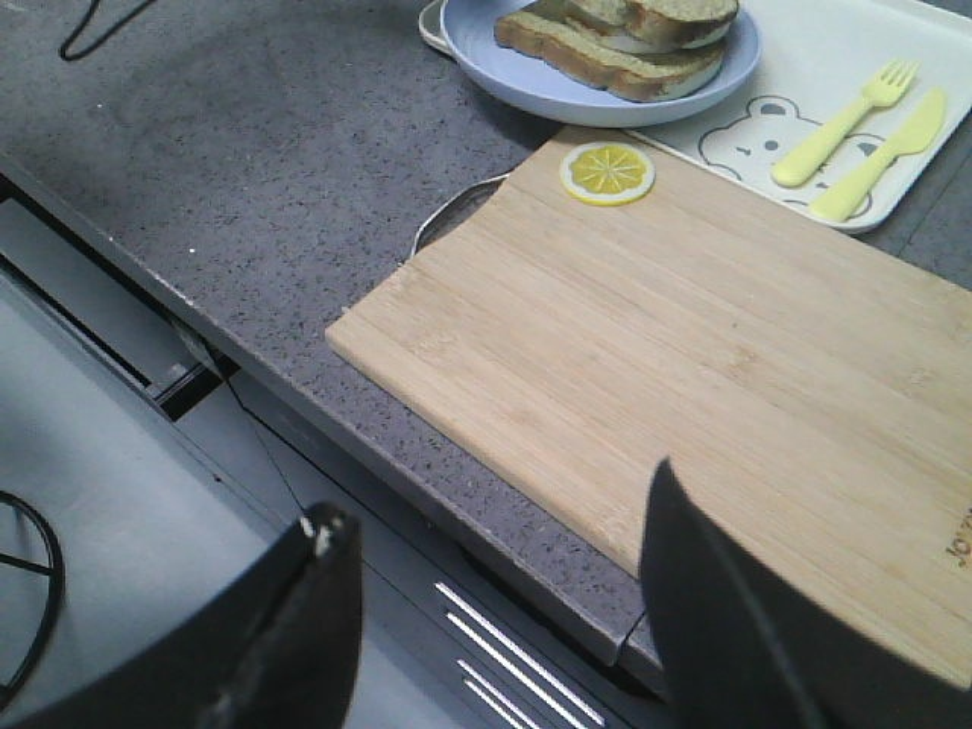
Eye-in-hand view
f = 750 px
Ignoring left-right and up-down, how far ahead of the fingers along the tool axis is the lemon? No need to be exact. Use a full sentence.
The fingertips would come level with the lemon after a forward move of 38cm.

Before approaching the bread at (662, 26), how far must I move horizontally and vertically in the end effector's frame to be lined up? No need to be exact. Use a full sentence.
The sideways and vertical offset from the gripper's axis to the bread at (662, 26) is 11cm to the right and 9cm up.

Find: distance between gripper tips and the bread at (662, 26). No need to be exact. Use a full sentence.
Measured from the fingertips, the bread at (662, 26) is 44cm away.

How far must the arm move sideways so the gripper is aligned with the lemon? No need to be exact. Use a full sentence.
The left/right gap between the gripper fingers and the lemon measures 7cm to the right.

